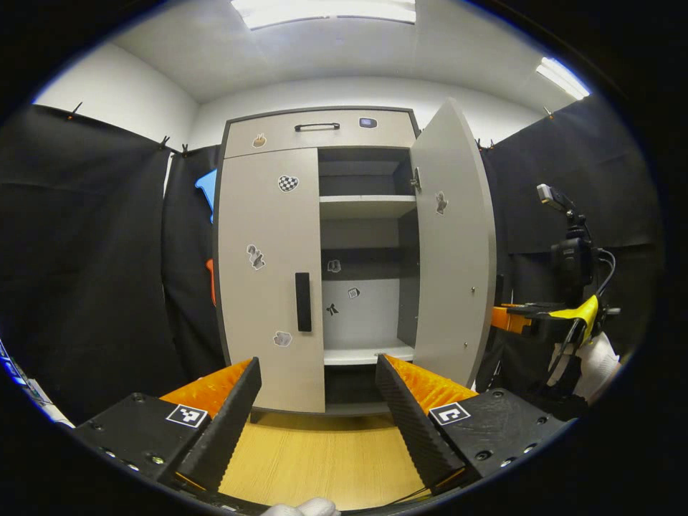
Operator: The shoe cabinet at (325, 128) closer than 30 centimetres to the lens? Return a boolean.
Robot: false
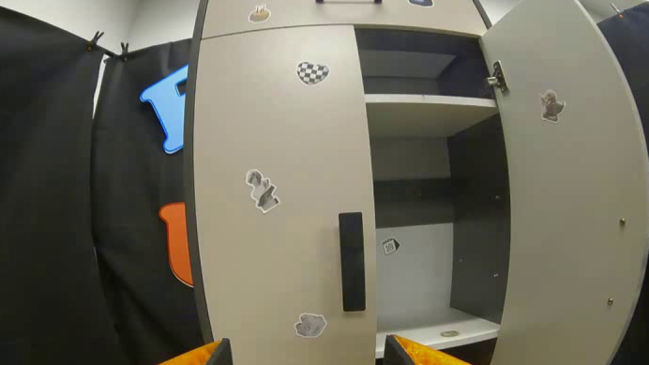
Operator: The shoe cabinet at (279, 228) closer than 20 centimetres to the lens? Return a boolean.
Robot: false
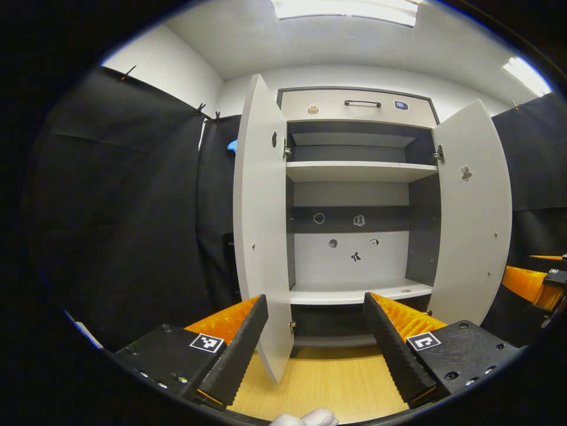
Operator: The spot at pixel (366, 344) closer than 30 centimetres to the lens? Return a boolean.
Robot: false
